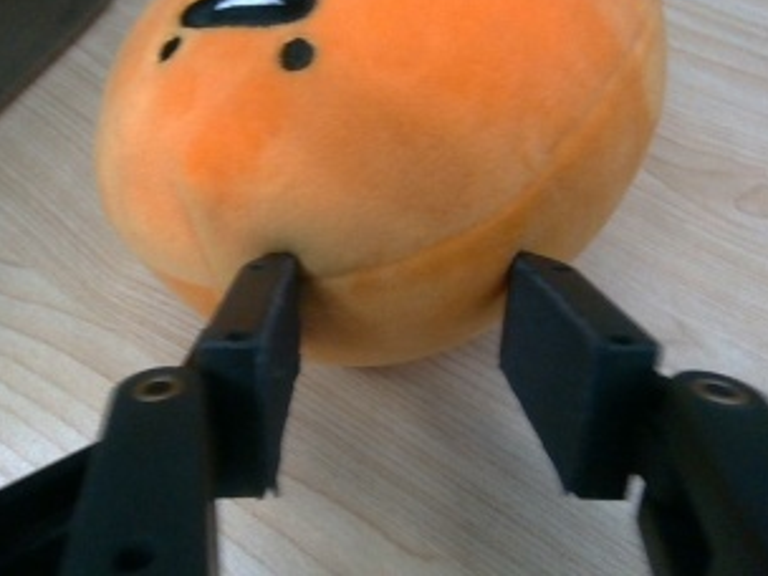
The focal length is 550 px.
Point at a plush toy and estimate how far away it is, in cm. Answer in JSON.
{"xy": [382, 122], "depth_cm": 8.6}
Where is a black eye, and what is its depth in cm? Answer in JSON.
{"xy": [261, 1], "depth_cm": 9.0}
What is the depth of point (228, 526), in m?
0.15
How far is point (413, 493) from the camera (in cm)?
14.9
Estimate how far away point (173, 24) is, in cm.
9.7
